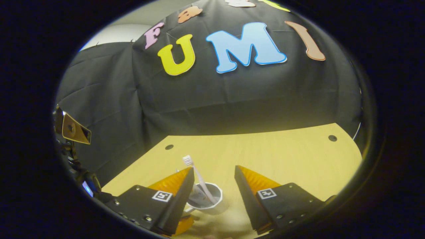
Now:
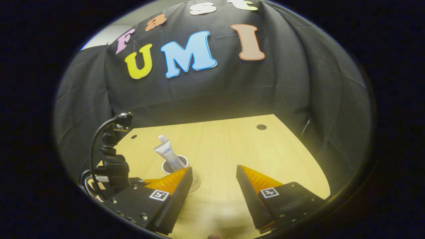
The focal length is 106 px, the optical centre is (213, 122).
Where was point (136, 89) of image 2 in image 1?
[175, 88]
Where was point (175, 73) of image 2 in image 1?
[231, 67]
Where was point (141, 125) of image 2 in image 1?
[180, 133]
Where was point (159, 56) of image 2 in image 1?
[204, 47]
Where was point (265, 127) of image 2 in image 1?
[335, 138]
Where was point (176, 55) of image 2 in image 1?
[229, 45]
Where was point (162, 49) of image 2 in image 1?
[207, 39]
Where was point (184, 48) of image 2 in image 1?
[239, 38]
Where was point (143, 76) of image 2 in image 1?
[183, 72]
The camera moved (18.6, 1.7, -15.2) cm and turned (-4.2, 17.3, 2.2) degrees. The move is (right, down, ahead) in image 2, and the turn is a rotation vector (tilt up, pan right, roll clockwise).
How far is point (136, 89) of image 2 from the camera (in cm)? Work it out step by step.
Match in image 1: (175, 88)
Lens distortion: too large to triangulate
Depth ≈ 67.3 cm
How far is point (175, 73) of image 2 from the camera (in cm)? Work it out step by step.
Match in image 1: (231, 67)
Lens distortion: too large to triangulate
Depth ≈ 60.0 cm
